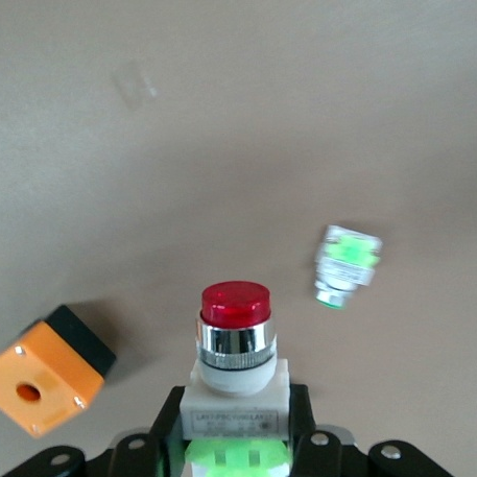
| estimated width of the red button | 2.2 centimeters. |
